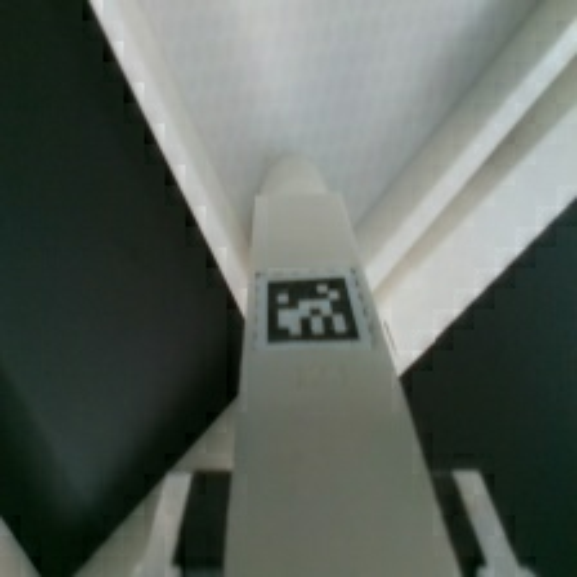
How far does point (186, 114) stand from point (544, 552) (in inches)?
9.39

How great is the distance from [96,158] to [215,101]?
0.05 meters

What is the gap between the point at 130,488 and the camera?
205mm

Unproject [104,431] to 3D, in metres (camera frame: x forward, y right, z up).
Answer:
(0.197, -0.091, -0.040)

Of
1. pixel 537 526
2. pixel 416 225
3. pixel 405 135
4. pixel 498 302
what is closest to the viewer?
pixel 416 225

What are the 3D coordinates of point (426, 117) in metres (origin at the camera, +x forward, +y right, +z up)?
(0.177, 0.058, 0.041)

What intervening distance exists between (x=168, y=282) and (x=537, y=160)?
154 mm

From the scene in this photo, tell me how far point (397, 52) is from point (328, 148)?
0.04 m

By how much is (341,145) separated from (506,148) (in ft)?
0.21

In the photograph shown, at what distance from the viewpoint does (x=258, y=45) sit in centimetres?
16.5

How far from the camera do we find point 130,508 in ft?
0.68

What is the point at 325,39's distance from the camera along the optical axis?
167 mm

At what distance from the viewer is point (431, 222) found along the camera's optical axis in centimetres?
15.6

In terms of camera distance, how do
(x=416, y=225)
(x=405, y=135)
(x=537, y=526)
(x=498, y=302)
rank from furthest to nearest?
(x=537, y=526)
(x=498, y=302)
(x=405, y=135)
(x=416, y=225)

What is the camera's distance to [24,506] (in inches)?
7.97

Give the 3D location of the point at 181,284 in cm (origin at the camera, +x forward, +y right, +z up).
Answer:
(18.5, -5.1, 0.0)

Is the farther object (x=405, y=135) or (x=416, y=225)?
(x=405, y=135)

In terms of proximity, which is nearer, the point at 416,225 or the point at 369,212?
the point at 416,225

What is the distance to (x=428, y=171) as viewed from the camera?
0.16 meters

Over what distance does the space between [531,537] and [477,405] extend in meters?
0.07

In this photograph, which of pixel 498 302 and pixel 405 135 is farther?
pixel 498 302

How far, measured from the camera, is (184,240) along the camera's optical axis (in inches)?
7.14

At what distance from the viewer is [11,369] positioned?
18.7cm
